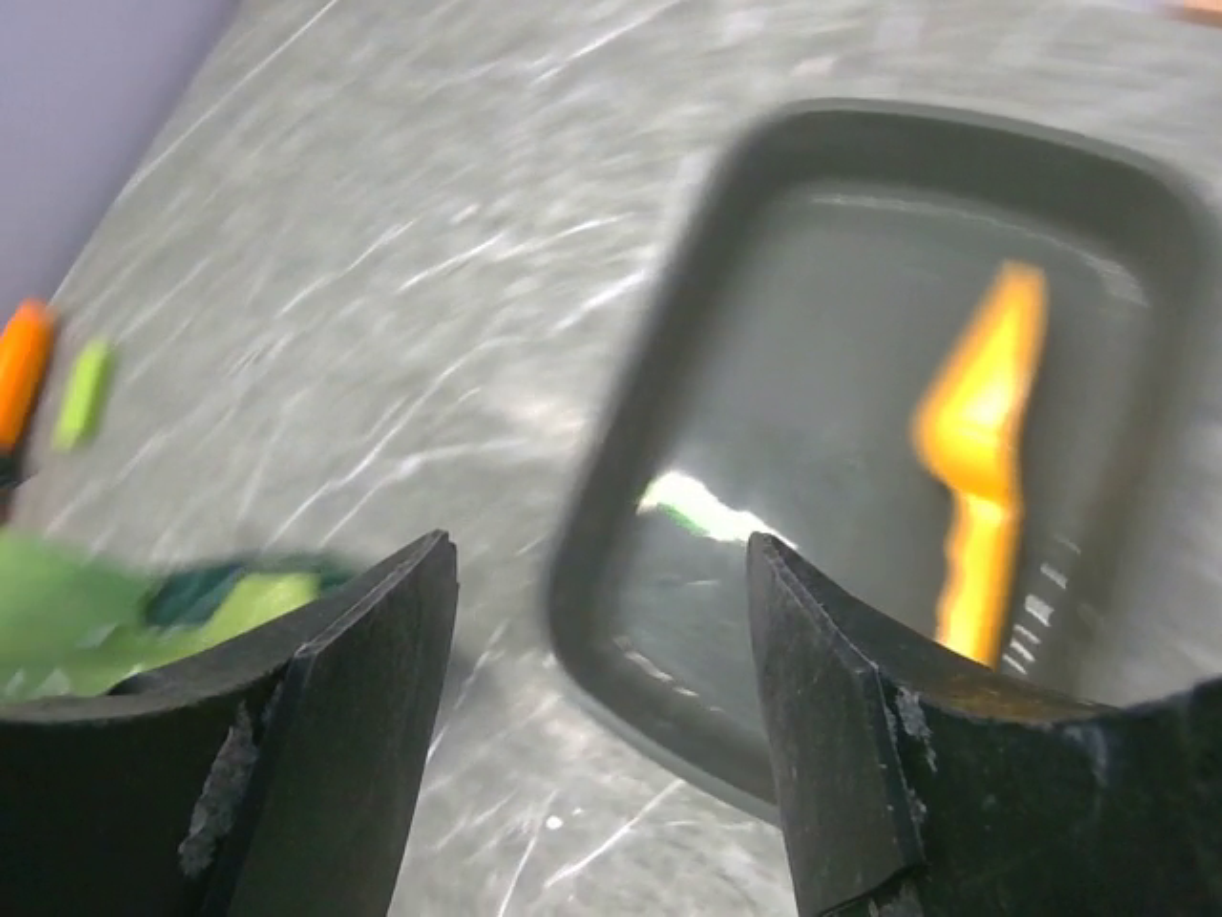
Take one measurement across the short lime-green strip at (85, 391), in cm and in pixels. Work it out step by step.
Physical size ≈ 8.6 cm
Edges: (71, 447), (100, 340)
Size in the image = √((100 - 71)² + (447 - 340)²) = 111 px
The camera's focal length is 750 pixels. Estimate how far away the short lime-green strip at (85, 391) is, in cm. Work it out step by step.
Depth = focal length × physical size / size in the image = 750 × 8.6 / 111 = 58.1 cm
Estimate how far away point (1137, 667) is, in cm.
35.5
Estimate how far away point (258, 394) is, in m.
0.540
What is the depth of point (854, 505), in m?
0.408
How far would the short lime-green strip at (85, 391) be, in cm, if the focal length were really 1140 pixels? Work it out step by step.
Depth = focal length × physical size / size in the image = 1140 × 8.6 / 111 = 88.3 cm
